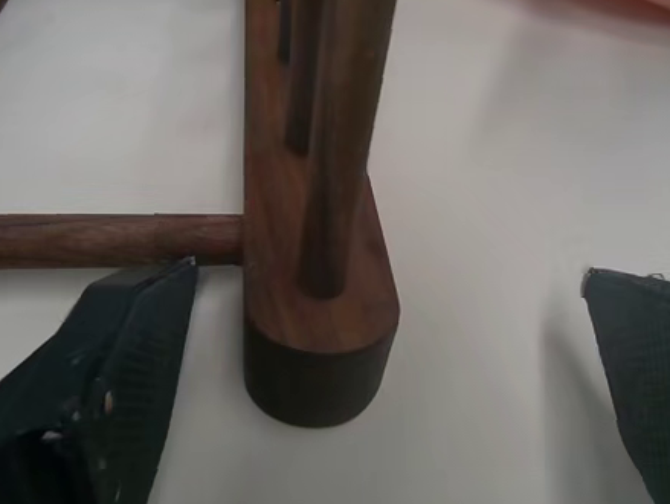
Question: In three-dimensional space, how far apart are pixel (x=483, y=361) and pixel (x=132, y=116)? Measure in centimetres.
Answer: 10.6 centimetres

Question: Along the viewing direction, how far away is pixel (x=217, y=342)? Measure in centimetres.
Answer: 10.8 centimetres

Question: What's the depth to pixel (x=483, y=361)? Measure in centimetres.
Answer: 11.3 centimetres

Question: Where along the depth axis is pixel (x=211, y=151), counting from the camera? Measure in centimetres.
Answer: 14.7 centimetres

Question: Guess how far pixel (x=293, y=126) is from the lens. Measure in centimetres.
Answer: 11.2 centimetres

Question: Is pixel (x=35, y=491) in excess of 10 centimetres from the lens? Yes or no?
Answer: No

